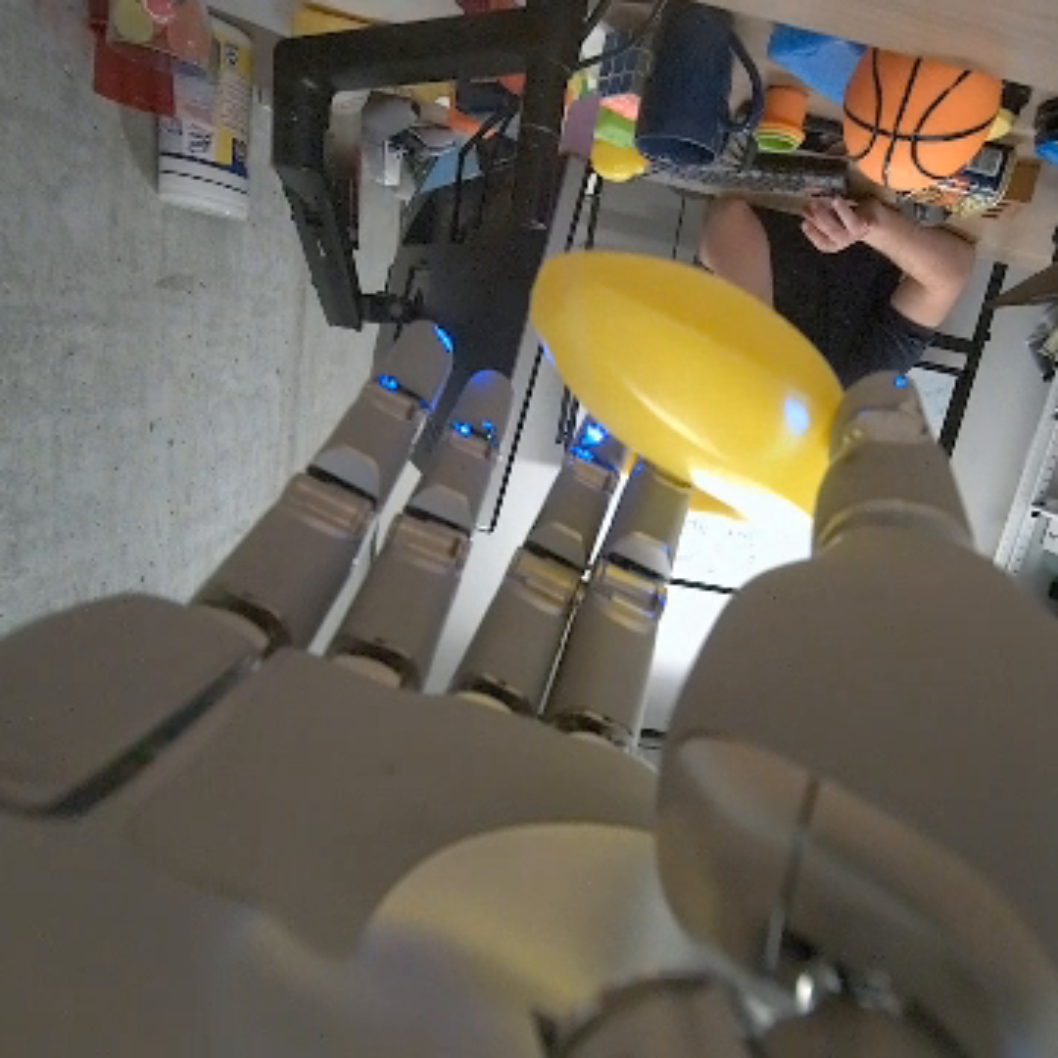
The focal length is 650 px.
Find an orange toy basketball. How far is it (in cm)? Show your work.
Position in the image: (918, 101)
Opposite edges: (845, 106), (984, 143)
Span in the image = √((984 − 845)² + (143 − 106)²) = 144 px
True span ≈ 10.7 cm
Depth = focal length × true span ÷ span in the image = 650 × 10.7 ÷ 144 = 48.3 cm
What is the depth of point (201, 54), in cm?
68.6
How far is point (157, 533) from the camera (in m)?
1.00
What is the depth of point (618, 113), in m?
0.71
